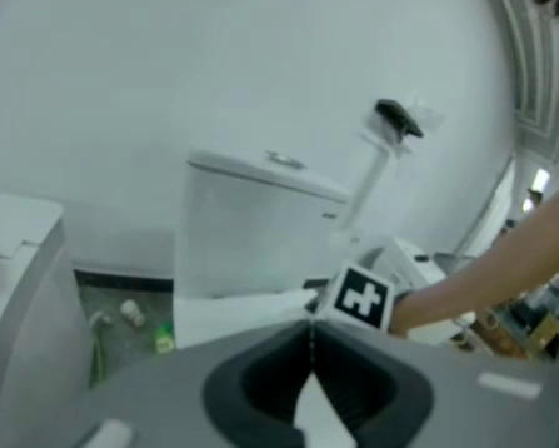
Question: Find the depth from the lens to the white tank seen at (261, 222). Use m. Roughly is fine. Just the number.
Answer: 0.37

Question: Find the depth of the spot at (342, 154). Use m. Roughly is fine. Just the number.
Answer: 0.74

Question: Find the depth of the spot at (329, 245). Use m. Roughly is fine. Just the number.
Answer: 1.02

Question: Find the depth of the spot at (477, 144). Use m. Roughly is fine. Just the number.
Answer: 1.03

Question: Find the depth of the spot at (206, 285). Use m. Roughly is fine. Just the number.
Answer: 0.41

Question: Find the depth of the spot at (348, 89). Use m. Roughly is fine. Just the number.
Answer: 0.59

